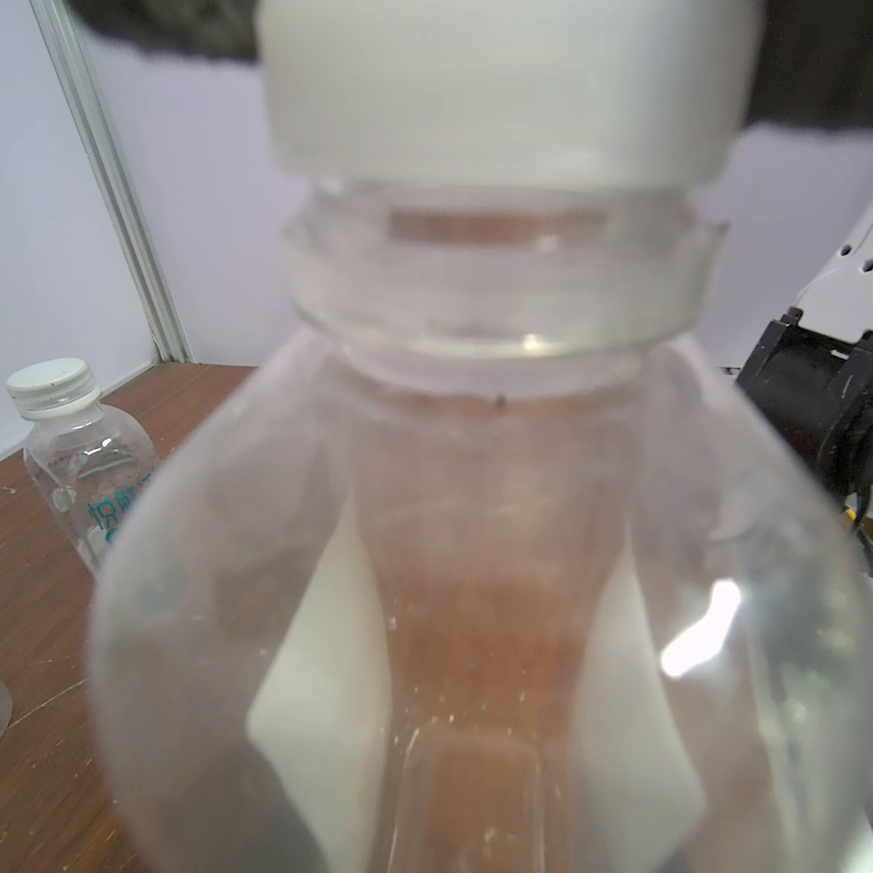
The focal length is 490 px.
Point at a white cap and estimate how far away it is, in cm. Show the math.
Pixel: (52, 389)
Opposite edges: (46, 361), (61, 415)
Span in pixels = √((61 − 46)² + (415 − 361)²) = 56 px
Physical span ≈ 3.0 cm
Distance = focal length × physical span ÷ span in pixels = 490 × 3.0 ÷ 56 = 26.2 cm
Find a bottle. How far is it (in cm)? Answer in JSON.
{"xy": [91, 456], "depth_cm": 27.8}
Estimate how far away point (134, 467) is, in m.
0.29
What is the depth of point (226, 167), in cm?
56.8
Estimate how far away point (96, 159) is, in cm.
57.5
